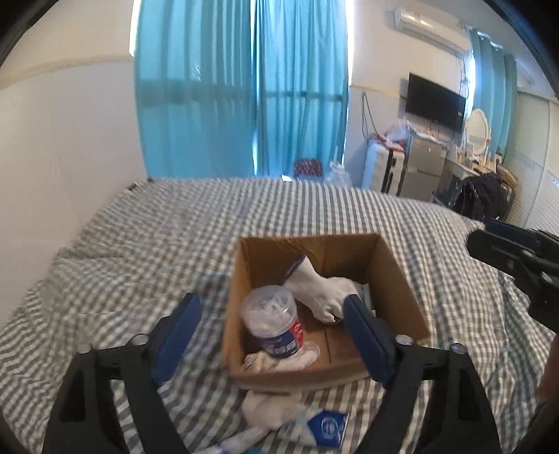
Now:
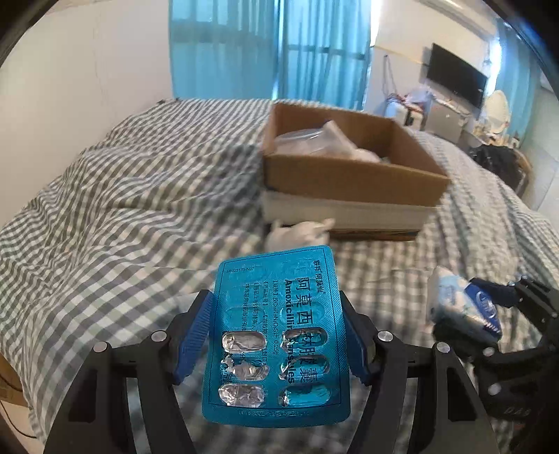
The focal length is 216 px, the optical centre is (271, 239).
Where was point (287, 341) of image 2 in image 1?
out of view
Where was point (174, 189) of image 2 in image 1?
hidden
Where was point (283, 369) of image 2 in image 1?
out of view
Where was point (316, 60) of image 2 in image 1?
[294, 106]
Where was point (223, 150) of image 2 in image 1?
[193, 284]
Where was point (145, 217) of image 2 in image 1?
hidden
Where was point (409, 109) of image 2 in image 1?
[391, 150]
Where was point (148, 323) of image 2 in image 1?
out of view
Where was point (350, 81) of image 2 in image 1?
[329, 126]
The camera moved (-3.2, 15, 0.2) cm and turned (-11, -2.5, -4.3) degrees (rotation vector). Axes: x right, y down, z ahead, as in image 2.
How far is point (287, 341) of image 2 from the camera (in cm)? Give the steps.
Match in image 1: out of view, so can't triangulate
Estimated depth ≈ 8.5 cm
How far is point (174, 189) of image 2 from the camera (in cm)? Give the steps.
Match in image 1: hidden, so can't triangulate
Estimated depth ≈ 27.3 cm
